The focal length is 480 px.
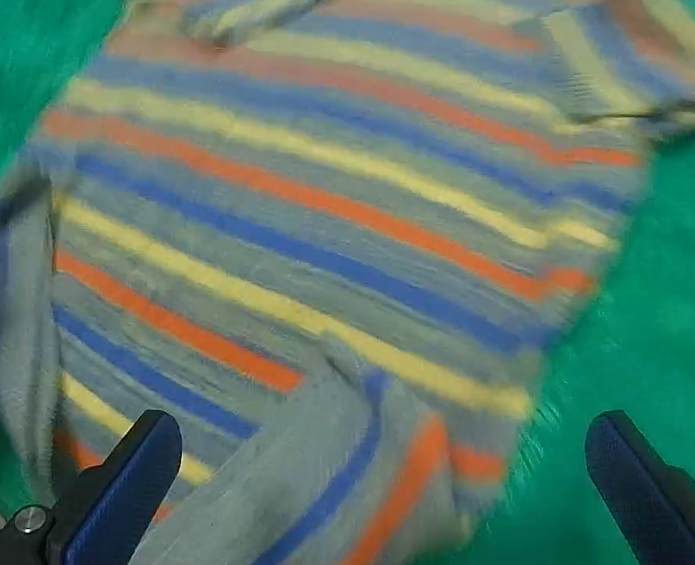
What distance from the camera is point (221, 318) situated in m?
0.206

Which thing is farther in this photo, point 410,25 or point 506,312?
point 410,25

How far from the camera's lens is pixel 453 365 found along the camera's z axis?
185mm

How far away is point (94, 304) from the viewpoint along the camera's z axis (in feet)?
0.707

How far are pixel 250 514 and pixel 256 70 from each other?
237 millimetres

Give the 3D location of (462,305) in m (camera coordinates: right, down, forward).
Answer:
(0.047, 0.010, 0.194)

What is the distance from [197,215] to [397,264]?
0.334ft

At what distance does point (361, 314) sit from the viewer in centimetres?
19.8

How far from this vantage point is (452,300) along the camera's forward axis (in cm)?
19.6

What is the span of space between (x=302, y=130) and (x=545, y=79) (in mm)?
138

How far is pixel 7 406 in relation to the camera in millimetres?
193

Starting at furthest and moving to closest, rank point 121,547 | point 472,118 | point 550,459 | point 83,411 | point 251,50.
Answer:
point 251,50, point 472,118, point 83,411, point 550,459, point 121,547

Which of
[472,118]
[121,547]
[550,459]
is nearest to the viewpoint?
[121,547]

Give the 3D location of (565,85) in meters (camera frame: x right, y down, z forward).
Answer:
(0.120, -0.110, 0.231)

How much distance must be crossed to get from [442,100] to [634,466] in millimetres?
205

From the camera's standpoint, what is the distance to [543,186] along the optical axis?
21.0 cm

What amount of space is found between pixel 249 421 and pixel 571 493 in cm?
13.2

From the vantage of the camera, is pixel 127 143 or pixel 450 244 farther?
pixel 127 143

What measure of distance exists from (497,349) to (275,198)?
0.123 meters

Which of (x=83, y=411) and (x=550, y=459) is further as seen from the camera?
(x=83, y=411)

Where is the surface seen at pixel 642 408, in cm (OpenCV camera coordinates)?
(12.0, 5.3, 16.6)

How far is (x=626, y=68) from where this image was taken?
22.9cm

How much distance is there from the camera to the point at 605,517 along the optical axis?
0.503 ft
